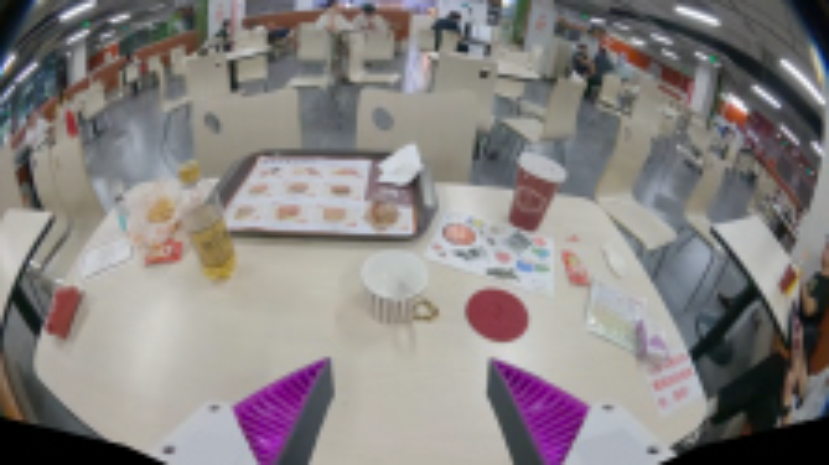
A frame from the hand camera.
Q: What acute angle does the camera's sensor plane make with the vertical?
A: 39 degrees
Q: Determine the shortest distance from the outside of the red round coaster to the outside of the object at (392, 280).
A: 0.041 meters
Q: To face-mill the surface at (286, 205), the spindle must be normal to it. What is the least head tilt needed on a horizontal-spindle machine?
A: 89 degrees
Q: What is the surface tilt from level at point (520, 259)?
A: 2 degrees
